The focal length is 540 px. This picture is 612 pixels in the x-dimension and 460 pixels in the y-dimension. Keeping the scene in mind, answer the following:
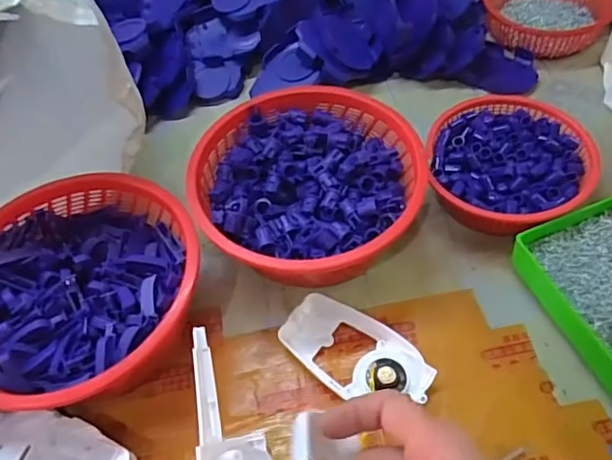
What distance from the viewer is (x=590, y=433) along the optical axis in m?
0.358

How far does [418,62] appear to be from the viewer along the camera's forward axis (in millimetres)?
546

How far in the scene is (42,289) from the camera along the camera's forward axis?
39.1cm

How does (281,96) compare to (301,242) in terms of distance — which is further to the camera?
(281,96)

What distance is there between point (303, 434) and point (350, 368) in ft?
0.347

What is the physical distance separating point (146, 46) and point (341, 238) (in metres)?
0.324

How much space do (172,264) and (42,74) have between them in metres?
0.334

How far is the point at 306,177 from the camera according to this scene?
438 mm

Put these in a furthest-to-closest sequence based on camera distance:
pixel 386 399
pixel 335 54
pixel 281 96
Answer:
1. pixel 335 54
2. pixel 281 96
3. pixel 386 399

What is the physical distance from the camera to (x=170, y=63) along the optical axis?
56.0 cm

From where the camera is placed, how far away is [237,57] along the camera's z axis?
1.918 feet

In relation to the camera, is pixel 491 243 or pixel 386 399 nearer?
pixel 386 399

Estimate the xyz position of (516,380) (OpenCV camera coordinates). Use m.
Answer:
(0.150, 0.107, 0.383)

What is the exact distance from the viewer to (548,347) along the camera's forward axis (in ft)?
1.301

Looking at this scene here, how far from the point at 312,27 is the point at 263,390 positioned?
362mm

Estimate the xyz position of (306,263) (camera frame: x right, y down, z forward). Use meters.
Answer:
(0.000, 0.024, 0.382)

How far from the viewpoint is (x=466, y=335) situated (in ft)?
1.327

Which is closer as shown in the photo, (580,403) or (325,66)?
(580,403)

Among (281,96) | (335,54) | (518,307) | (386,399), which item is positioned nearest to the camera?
(386,399)

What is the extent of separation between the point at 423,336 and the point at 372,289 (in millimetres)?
55

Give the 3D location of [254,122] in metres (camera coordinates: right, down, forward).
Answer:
(-0.044, -0.092, 0.463)

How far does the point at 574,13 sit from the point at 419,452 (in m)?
0.534

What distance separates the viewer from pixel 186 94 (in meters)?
0.566
